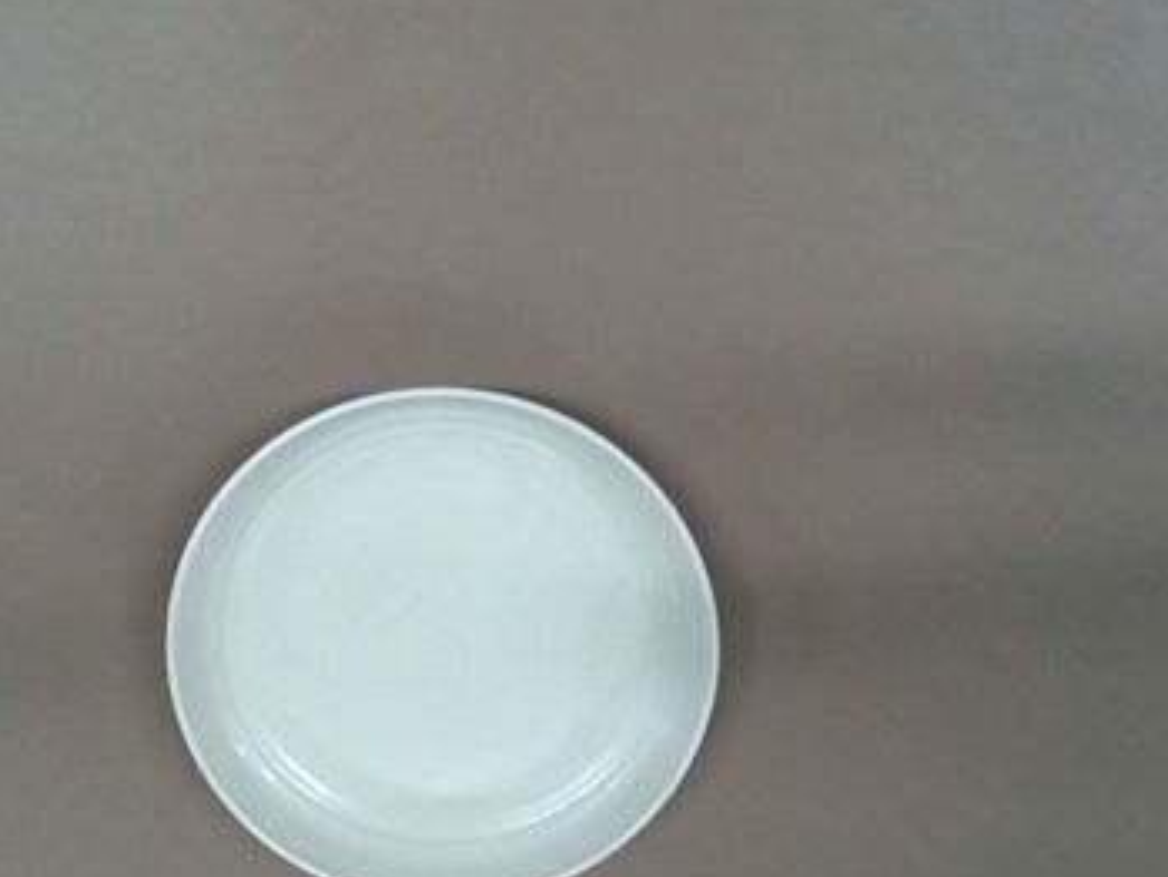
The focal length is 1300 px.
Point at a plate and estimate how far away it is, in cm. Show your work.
Position in the image: (443, 644)
Edge pixels: (169, 647), (717, 647)
Size in the image = 717 − 169 = 548 px
Actual size ≈ 19.9 cm
Depth = focal length × actual size / size in the image = 1300 × 19.9 / 548 = 47.2 cm
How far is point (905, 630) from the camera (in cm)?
48.6
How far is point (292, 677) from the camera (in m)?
0.49
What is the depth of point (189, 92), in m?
0.45
